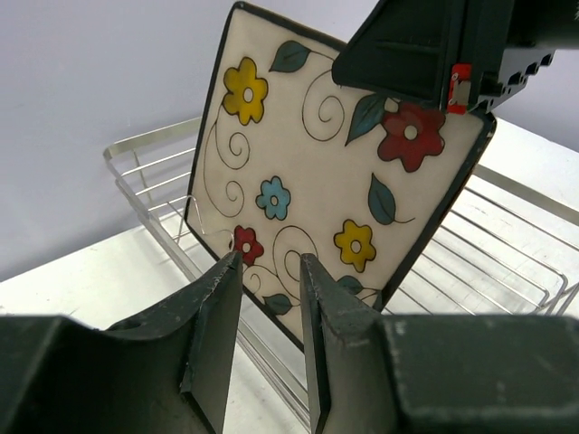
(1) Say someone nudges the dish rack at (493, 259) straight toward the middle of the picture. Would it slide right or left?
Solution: Left
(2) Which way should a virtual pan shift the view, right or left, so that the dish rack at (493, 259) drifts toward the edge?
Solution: Left
